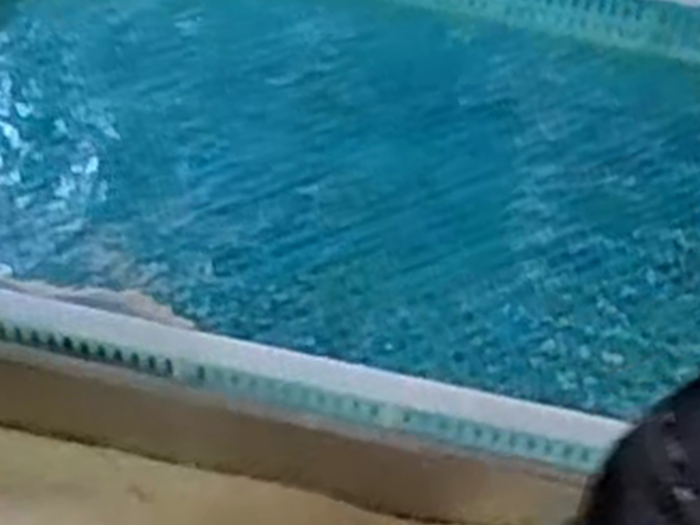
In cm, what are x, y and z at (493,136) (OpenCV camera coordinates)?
(8.3, -7.3, 77.9)

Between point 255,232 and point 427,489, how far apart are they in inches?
6.69

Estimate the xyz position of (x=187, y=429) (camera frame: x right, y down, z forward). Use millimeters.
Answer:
(-75, 77, 631)

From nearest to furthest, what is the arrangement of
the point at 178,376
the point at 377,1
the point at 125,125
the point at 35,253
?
1. the point at 178,376
2. the point at 35,253
3. the point at 125,125
4. the point at 377,1

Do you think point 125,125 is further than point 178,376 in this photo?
Yes

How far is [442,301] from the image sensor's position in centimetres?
68.4

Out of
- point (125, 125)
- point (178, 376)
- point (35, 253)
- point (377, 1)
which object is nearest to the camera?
point (178, 376)

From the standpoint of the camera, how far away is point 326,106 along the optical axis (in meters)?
0.79

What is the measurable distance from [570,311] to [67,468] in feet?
0.85

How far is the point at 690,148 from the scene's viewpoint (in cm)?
79.0

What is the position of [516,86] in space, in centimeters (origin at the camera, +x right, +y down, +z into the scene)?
(10.0, -10.6, 81.4)

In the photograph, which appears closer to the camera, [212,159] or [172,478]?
[172,478]

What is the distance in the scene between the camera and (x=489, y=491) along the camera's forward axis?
2.011 feet

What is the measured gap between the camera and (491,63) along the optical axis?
824 mm

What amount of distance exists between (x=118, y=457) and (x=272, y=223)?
151 mm

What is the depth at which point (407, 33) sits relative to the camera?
83.9cm

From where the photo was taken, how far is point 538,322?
680 millimetres

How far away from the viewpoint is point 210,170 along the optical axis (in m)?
0.74

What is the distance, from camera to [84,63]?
0.80 meters

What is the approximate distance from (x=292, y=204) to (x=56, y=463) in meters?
0.18

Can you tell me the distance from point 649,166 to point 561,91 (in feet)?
0.25

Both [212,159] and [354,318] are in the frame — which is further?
[212,159]

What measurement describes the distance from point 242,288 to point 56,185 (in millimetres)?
121
